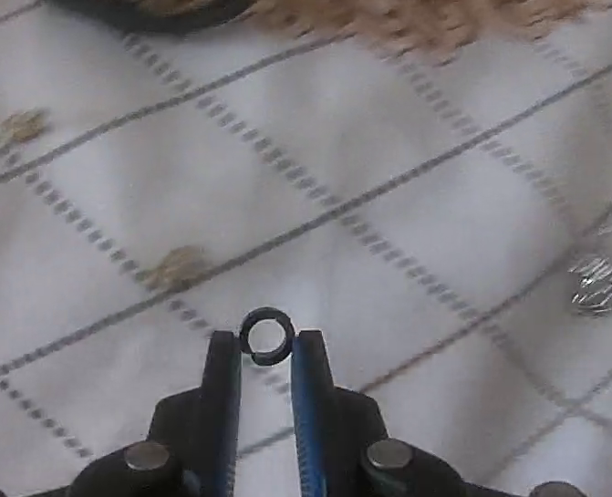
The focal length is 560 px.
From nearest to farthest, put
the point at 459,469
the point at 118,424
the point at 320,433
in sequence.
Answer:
the point at 320,433
the point at 118,424
the point at 459,469

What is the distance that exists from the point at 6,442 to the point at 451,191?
0.173m

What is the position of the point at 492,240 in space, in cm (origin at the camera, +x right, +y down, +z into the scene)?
(6.8, -0.2, 19.6)

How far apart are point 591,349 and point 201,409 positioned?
17.1 cm

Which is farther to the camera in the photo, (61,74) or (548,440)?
(548,440)

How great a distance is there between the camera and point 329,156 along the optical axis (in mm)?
187

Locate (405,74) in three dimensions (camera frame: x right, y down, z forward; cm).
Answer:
(3.7, -6.3, 19.6)

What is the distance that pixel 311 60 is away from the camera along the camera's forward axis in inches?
7.43

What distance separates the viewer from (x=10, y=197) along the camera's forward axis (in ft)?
0.524

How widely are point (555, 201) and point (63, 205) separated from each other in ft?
0.593

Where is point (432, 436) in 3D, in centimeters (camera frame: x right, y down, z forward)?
(4.4, 6.5, 18.2)

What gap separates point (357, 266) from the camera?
18.5 cm

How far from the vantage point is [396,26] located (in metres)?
0.198

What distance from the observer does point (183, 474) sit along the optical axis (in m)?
0.080

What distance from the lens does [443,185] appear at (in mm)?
195

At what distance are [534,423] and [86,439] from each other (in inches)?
6.19

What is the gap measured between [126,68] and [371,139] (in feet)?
0.288

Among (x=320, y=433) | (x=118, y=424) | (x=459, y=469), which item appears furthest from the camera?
(x=459, y=469)

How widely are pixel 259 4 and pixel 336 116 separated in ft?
0.164

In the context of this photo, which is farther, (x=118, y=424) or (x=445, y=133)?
(x=445, y=133)

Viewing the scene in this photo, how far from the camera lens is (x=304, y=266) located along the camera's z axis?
18.1 cm

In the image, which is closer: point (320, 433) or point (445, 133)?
point (320, 433)

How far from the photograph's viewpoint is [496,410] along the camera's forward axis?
189 millimetres
